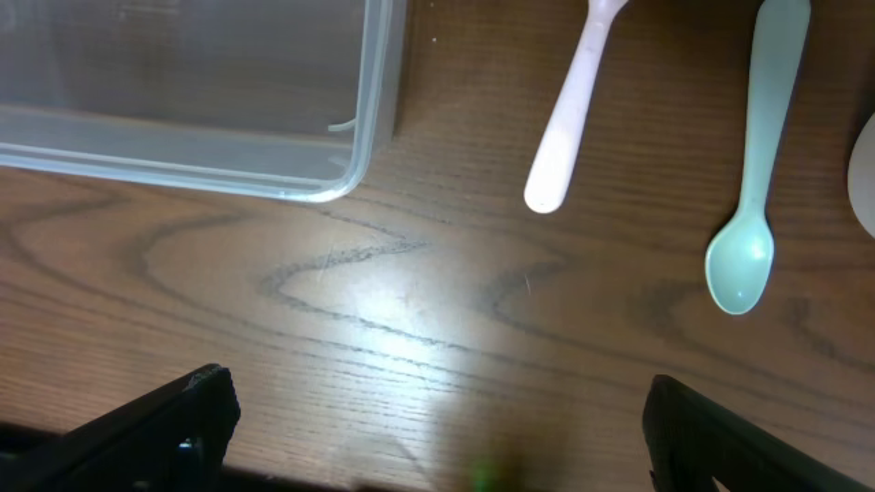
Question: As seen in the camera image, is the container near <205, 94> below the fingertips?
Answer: no

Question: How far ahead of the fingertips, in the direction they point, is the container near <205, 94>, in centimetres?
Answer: 19.3 cm

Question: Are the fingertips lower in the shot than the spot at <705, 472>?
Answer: no

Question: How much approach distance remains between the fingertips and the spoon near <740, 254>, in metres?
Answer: 0.140 m

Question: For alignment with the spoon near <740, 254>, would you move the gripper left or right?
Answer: right

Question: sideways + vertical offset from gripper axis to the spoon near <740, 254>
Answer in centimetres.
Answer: 16.3 cm right, 3.1 cm down

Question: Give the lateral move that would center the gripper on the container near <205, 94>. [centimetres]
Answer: 13.2 cm left

